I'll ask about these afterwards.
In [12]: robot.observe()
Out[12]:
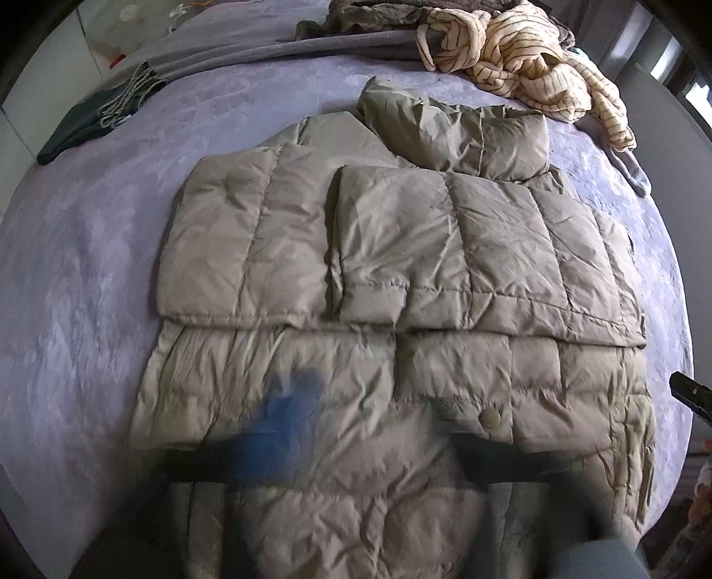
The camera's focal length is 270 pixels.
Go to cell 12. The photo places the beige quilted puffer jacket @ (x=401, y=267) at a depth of 0.19 m.
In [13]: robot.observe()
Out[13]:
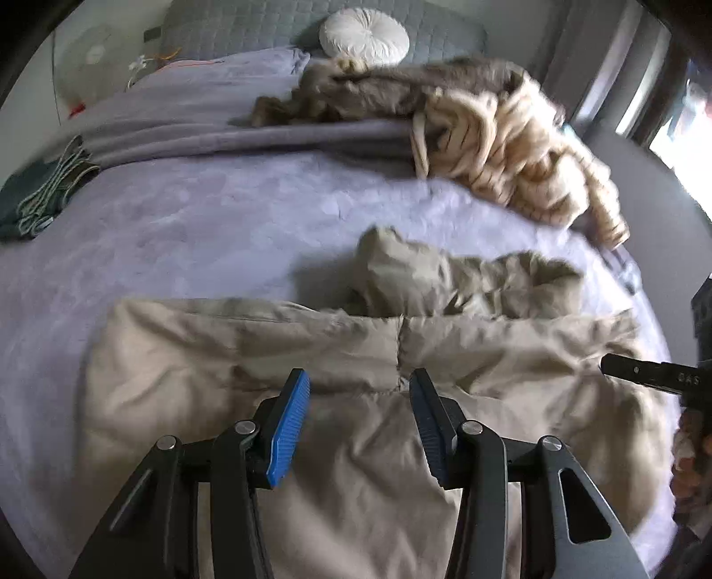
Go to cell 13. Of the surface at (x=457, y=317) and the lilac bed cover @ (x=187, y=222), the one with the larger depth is the lilac bed cover @ (x=187, y=222).
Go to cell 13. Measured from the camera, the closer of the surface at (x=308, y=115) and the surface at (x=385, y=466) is the surface at (x=385, y=466).
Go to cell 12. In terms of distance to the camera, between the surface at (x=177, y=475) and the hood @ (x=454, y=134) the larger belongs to the hood @ (x=454, y=134).
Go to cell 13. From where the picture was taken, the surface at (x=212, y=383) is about 0.16 m away.
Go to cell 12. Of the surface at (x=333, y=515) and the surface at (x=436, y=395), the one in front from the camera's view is the surface at (x=333, y=515).
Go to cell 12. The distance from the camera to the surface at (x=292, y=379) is 0.18 m.
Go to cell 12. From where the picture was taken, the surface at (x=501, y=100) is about 0.37 m away.
